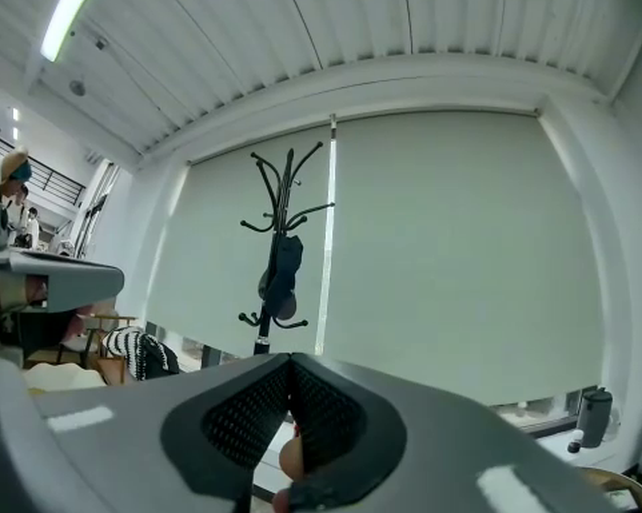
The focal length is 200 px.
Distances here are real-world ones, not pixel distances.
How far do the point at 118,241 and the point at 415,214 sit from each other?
119.81 inches

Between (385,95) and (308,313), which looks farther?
(385,95)

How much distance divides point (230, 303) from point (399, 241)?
3.651 ft

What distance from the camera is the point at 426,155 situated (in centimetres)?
115.4

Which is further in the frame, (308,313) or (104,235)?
(104,235)

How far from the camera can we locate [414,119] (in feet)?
4.115

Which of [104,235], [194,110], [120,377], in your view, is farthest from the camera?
[104,235]

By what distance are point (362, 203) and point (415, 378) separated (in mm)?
975

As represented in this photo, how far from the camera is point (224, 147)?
1.717 m

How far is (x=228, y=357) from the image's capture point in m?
1.319

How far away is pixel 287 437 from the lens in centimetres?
84.4

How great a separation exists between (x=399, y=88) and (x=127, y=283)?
2862mm

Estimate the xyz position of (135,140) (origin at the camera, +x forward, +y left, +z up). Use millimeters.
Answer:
(1814, 2483, 1620)

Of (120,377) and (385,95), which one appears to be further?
(385,95)

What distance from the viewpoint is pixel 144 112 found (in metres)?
1.438

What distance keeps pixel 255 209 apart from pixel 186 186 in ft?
3.790

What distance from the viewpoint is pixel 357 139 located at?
134.0 cm

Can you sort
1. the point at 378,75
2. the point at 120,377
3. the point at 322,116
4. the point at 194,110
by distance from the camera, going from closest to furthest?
the point at 120,377
the point at 378,75
the point at 322,116
the point at 194,110

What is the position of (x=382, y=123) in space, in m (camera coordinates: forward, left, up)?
(1.318, -0.478, 0.966)

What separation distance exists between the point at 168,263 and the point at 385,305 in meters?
1.824

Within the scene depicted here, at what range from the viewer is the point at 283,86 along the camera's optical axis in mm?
1360

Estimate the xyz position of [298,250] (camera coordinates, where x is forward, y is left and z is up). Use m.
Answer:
(0.651, 0.073, 0.020)

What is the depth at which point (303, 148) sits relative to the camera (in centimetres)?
145.1
